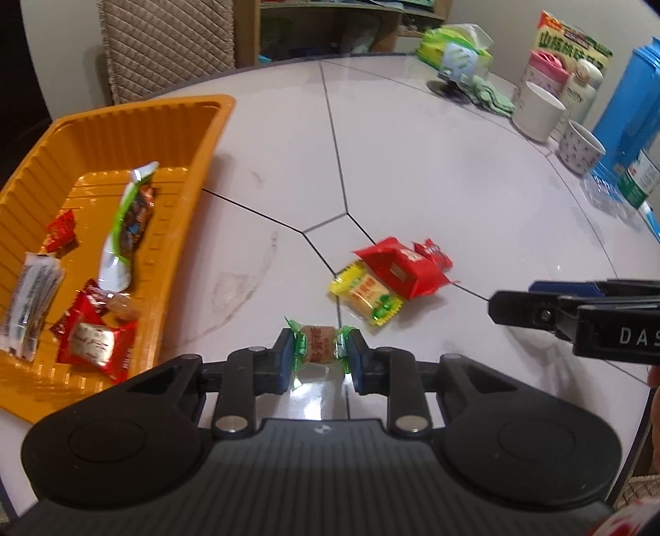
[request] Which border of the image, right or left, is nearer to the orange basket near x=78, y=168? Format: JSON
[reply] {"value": "left"}
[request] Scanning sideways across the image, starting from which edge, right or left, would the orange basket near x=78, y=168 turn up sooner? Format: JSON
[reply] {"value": "left"}
